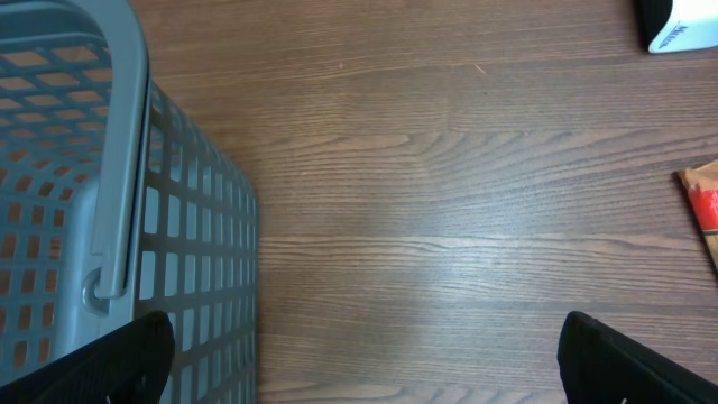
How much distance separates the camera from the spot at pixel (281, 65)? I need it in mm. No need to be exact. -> 482 millimeters
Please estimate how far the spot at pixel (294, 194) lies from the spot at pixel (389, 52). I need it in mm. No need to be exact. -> 219 millimeters
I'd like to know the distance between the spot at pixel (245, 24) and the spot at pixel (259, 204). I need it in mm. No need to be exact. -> 257 millimeters
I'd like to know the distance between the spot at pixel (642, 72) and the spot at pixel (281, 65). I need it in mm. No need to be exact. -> 441 millimeters
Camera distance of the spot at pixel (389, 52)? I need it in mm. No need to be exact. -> 467 millimeters
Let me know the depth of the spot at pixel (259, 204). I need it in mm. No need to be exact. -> 450 millimeters
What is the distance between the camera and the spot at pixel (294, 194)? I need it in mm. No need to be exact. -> 449 millimeters
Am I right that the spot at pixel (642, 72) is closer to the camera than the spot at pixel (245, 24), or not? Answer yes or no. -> Yes
